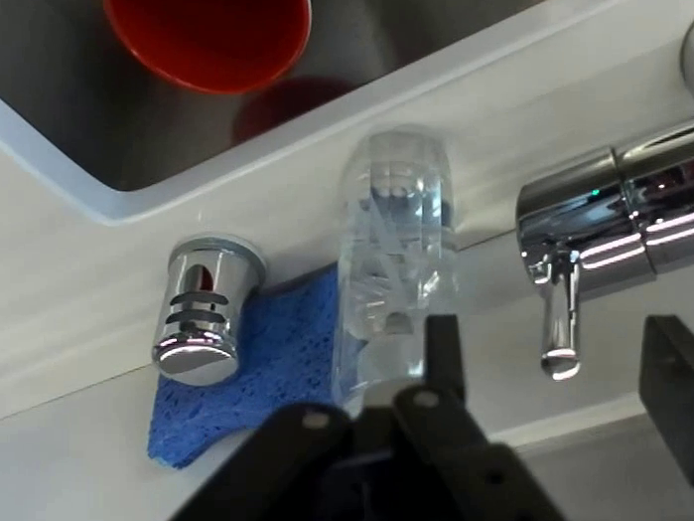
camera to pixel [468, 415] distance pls around 11.9 cm
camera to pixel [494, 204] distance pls around 31.8 cm
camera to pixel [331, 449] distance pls around 11.4 cm
